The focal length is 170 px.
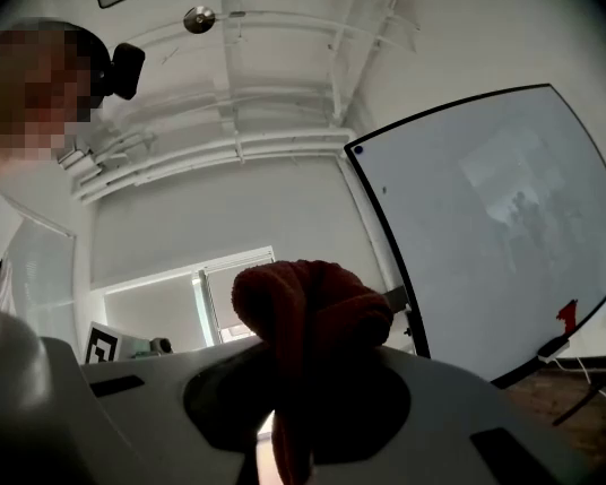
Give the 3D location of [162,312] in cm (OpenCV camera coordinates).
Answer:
(-143.1, 70.6, 136.4)

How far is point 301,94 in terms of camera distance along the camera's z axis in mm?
1813

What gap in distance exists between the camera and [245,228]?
5.409ft

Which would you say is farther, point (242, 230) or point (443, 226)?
point (242, 230)

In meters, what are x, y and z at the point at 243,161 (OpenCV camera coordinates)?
(-0.639, -0.886, 1.703)

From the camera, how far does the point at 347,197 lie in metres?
1.995

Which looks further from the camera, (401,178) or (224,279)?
(224,279)

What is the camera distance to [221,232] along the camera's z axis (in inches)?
62.65

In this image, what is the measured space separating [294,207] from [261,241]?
0.513 metres

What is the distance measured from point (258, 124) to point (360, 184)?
155.8cm

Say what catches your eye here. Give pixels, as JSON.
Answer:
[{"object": "cloth", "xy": [310, 301]}, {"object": "whiteboard", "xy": [502, 221]}]

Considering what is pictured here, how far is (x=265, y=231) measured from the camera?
1.678 metres

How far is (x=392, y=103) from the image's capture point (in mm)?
1486

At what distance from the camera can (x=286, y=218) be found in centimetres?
176.1

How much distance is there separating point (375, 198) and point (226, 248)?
144.0cm

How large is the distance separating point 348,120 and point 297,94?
0.894m

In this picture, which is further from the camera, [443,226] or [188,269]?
[188,269]

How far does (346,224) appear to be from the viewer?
1878 millimetres
